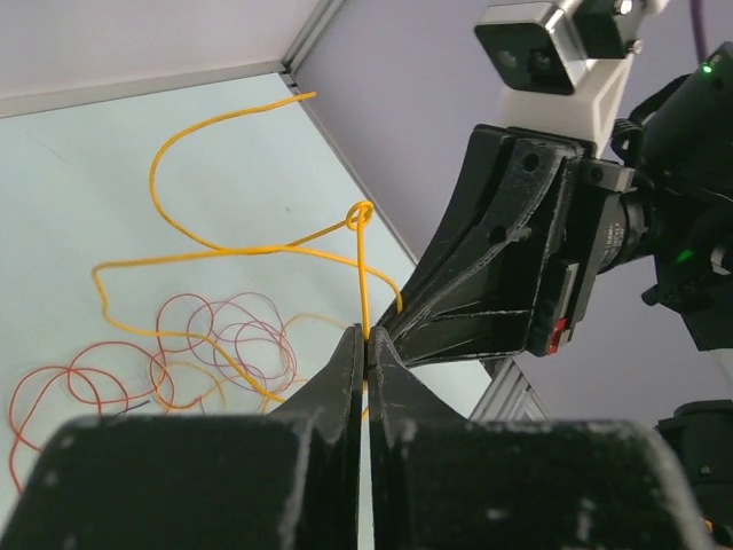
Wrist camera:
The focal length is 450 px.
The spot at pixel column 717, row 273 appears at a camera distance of 23.8 cm.
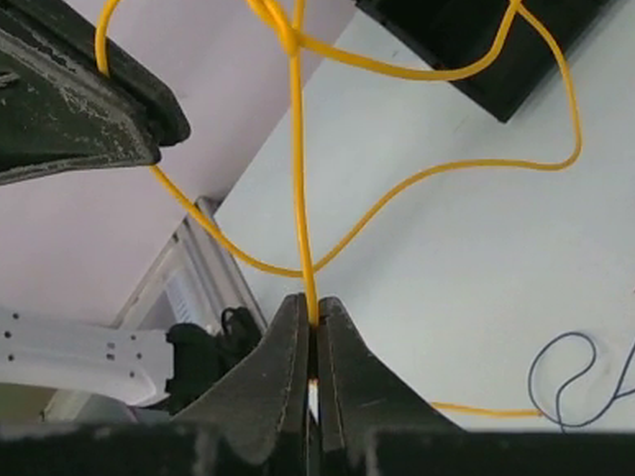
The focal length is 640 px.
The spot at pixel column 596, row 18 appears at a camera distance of 53.9 cm.
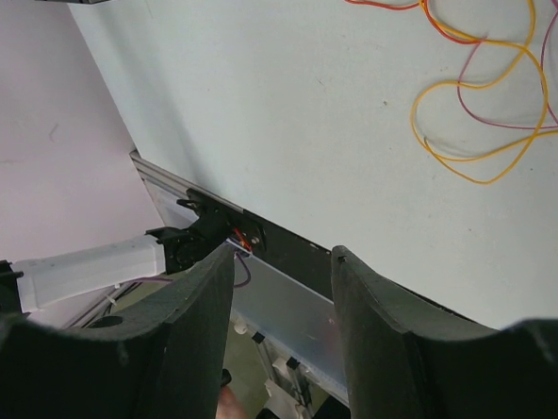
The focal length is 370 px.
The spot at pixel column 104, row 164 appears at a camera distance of 80.3 cm.
